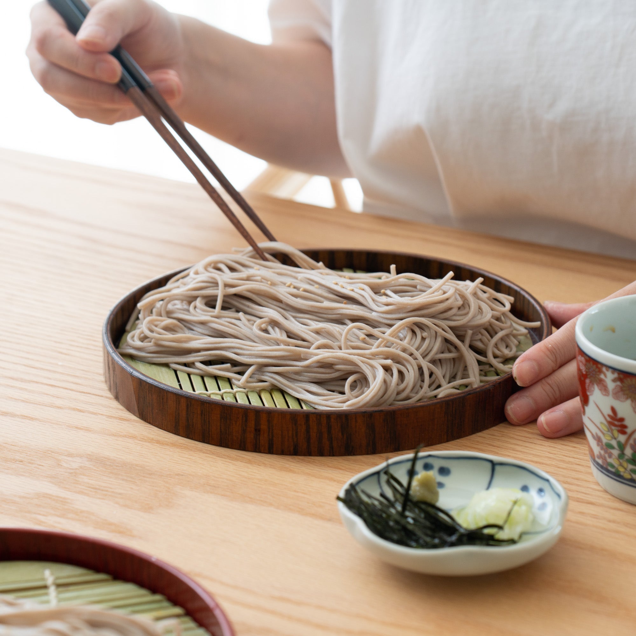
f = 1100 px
[INFO] range to the round wooden soba tray @ (319, 421): 55.8 centimeters
[INFO] nearer the camera, the bamboo sudare mat @ (242, 394) or the small ceramic dish: the small ceramic dish
[INFO] point (48, 517) distance from viewpoint: 51.5 centimeters
[INFO] range the bamboo sudare mat @ (242, 394) to the small ceramic dish @ (458, 494): 14.9 centimeters
[INFO] depth order point (491, 340) vs point (193, 532) - farther: point (491, 340)
[INFO] point (630, 441) observed depth: 50.0 centimeters
